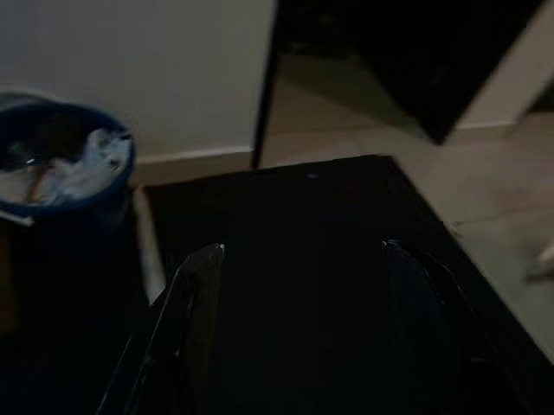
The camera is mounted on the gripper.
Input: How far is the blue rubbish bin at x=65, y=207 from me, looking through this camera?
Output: The blue rubbish bin at x=65, y=207 sits about 60.0 centimeters away.
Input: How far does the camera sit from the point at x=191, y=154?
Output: Looks like 96.6 centimeters.
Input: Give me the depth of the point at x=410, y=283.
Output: 9.3 centimeters.
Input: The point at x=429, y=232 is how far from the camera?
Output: Maybe 106.5 centimeters.
